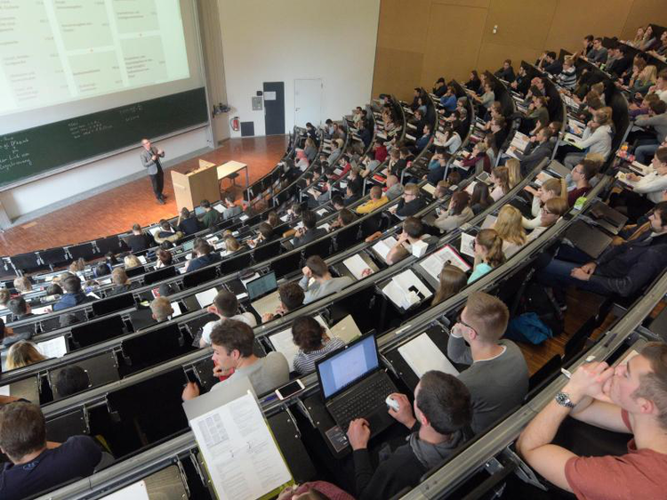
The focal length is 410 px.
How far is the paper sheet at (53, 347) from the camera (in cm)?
396.5
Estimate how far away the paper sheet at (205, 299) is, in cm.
453.1
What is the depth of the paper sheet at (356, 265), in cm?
449.6
